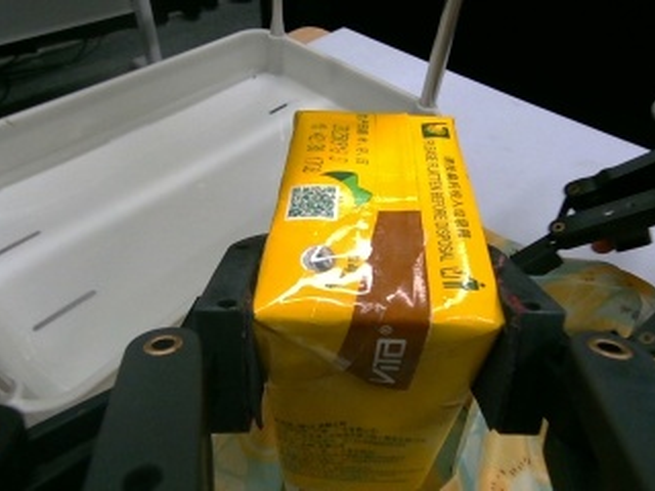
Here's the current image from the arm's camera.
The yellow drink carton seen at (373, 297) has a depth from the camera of 0.074 meters.
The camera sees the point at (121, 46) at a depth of 1.862 meters.
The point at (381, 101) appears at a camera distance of 0.358 meters.
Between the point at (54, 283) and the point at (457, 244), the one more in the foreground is the point at (457, 244).
